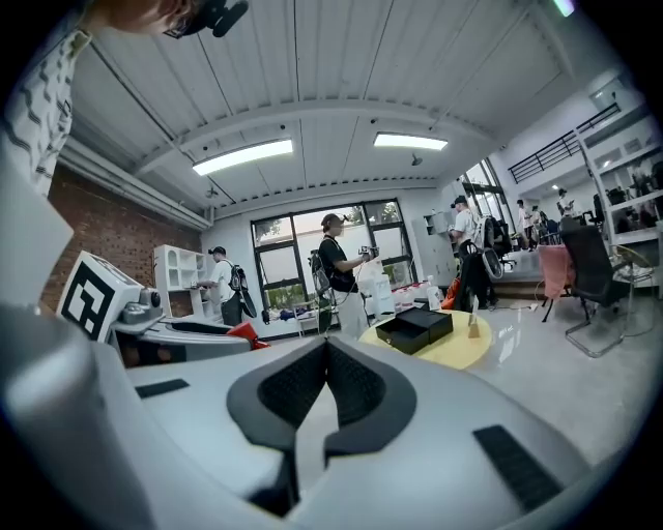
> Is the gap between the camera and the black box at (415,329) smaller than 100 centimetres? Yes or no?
Yes
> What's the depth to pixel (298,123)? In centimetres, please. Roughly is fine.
150 centimetres
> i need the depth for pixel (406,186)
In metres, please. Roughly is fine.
3.33 metres
